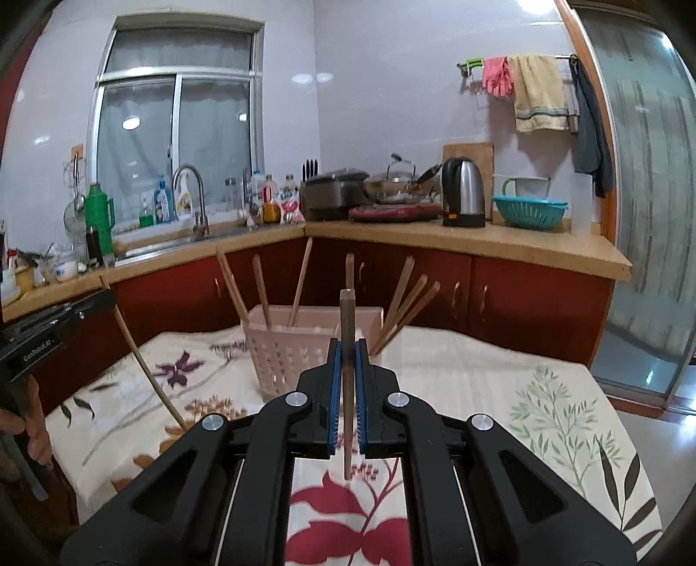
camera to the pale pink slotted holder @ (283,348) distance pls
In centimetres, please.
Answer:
32.8 cm
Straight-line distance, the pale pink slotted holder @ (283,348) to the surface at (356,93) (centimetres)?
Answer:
162.8 cm
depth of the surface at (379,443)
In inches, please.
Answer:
2.6 in
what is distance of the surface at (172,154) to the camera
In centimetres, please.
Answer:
116.8 cm
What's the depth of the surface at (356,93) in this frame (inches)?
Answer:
54.1 in
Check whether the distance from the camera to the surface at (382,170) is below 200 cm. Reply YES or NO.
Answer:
YES
